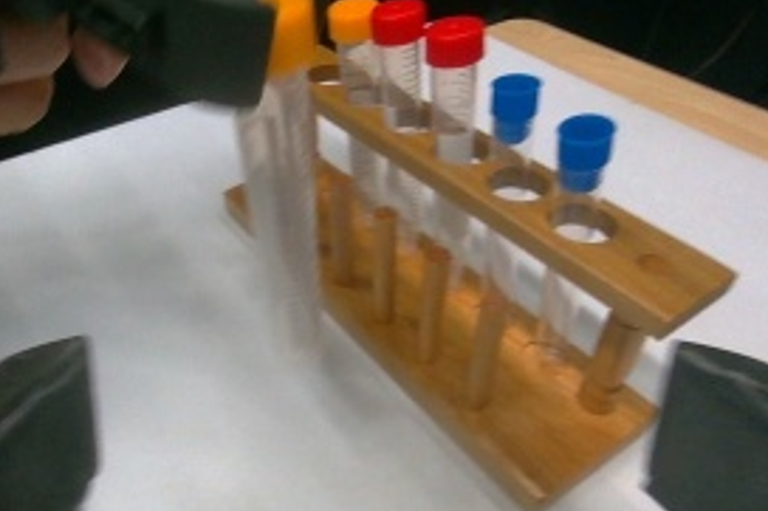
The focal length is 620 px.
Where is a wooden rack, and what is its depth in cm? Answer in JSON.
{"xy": [540, 416], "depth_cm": 24.0}
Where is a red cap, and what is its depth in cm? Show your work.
Location: (453, 32)
Edge pixels: (427, 42), (481, 42)
Apparent size = 481 - 427 = 54 px
Physical size ~ 1.8 cm
Depth = focal length * physical size / apparent size = 620 * 1.8 / 54 = 20.7 cm
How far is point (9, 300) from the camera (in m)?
0.328
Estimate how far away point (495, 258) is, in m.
0.249
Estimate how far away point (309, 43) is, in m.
0.127
